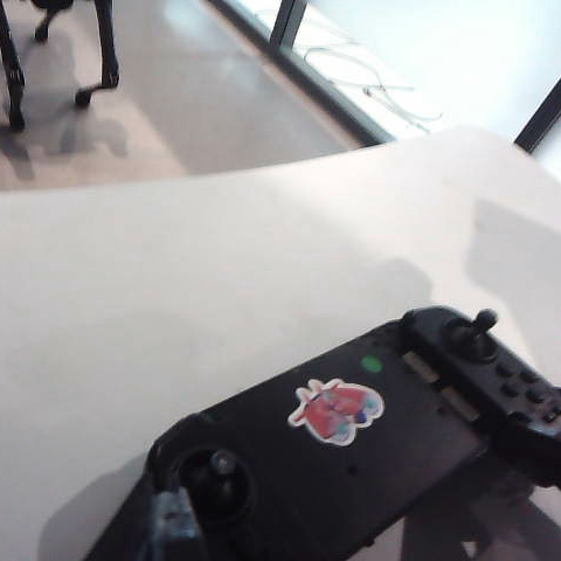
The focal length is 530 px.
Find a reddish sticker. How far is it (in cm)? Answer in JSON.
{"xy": [334, 408], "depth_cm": 25.6}
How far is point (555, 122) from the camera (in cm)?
131.3
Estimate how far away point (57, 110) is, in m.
1.636
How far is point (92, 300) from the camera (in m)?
0.299
